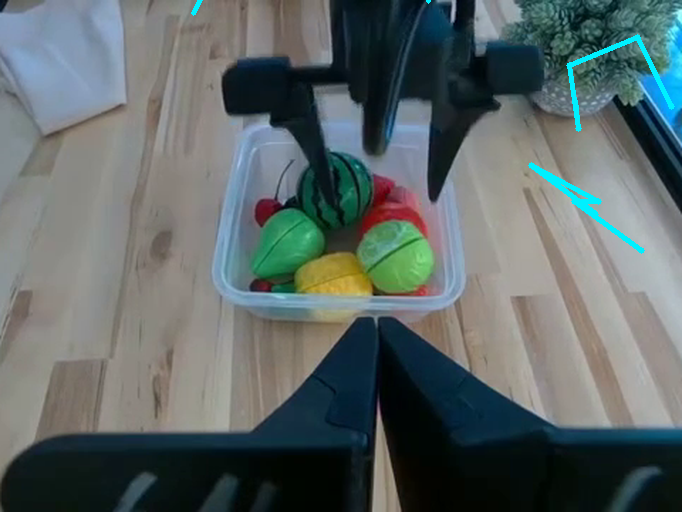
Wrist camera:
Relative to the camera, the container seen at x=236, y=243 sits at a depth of 34.4 centimeters.
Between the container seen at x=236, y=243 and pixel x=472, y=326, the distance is 19.2 centimeters.
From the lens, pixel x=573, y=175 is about 45.0 centimeters away.
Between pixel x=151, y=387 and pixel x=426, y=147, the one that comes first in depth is pixel x=151, y=387.
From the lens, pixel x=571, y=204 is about 42.9 centimeters away.
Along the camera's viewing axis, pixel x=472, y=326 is 36.0 centimeters out.
